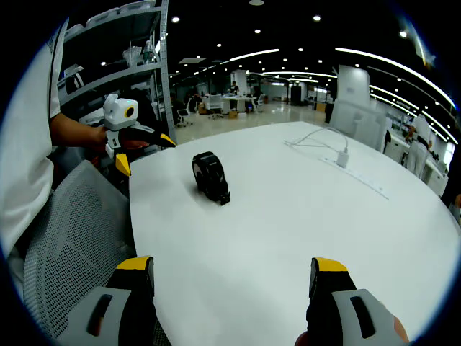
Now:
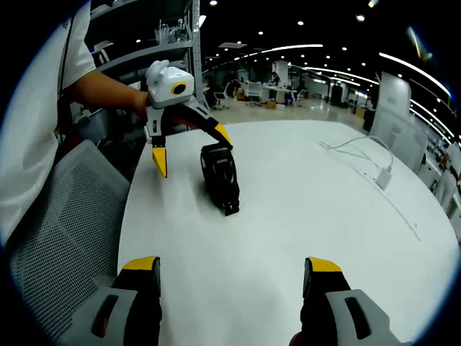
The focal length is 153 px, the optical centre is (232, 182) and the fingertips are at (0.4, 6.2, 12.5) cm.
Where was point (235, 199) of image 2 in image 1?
[225, 192]
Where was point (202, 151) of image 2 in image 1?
[194, 159]
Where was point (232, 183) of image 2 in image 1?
[221, 181]
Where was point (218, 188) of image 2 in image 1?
[212, 184]
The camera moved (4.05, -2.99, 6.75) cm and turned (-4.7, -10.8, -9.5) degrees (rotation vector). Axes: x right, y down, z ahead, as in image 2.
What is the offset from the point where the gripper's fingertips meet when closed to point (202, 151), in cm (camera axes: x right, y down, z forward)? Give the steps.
Same point in image 1: (194, 159)
Lens distortion: small
With the camera's turn undone = (194, 159) rotated by (4.7, 10.8, 9.5) degrees = (228, 143)
Disparity in x = 228 - 202 = 26 px
Pixels from centre = 228 - 232 = -4 px
Depth = (focal length * move right - pixels from centre * move ahead) / disparity = (153 * 4.05 - (-4) * 6.75) / 26 = (619.65 - (-27)) / 26 = 646.65 / 26 = 24.9 cm
Right of the camera: about -4.9 cm
Down from the camera: about -5.2 cm
Offset = (right, down, depth) - fingertips = (-4.9, -5.2, 24.9) - (0.4, 6.2, 12.5) = (-5.3, -11.4, 12.4) cm
Between the fingers? no
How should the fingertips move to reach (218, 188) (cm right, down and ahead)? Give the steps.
Same point in image 1: (212, 184)
Lens distortion: small
With the camera's turn undone = (212, 184) rotated by (4.7, 10.8, 9.5) degrees = (242, 171)
Disparity in x = 242 - 218 = 24 px
Pixels from centre = 242 - 232 = 10 px
Depth = (focal length * move right - pixels from centre * move ahead) / disparity = (153 * 4.05 - 10 * 6.75) / 24 = (619.65 - 67.5) / 24 = 552.15 / 24 = 23.0 cm
Right of the camera = (x - centre x) * depth / focal length = (218 - 232) * 23.0 / 153 = -2.1 cm
Down from the camera = (y - centre y) * depth / focal length = (188 - 182) * 23.0 / 153 = 0.9 cm
Offset = (right, down, depth) - fingertips = (-2.1, 0.9, 23.0) - (0.4, 6.2, 12.5) = (-2.5, -5.3, 10.5) cm
Between the fingers? no
